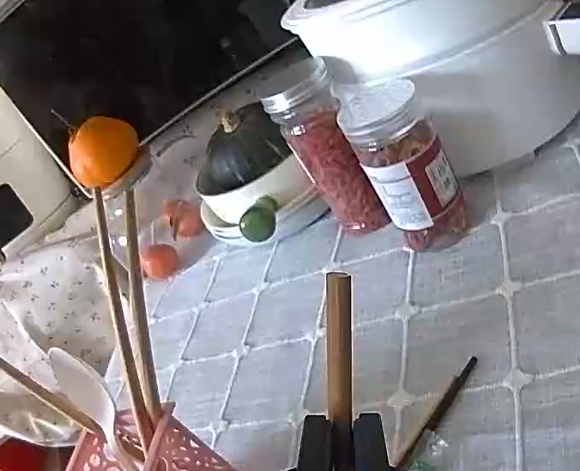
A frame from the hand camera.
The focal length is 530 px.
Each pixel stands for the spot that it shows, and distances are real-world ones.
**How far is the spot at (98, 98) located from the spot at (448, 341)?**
492 mm.

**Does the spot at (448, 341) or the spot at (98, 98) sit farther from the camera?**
The spot at (98, 98).

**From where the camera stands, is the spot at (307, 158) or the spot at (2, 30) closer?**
The spot at (307, 158).

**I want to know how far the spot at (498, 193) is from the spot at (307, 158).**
152 mm.

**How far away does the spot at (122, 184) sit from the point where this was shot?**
545 mm.

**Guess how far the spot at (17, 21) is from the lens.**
525 mm.

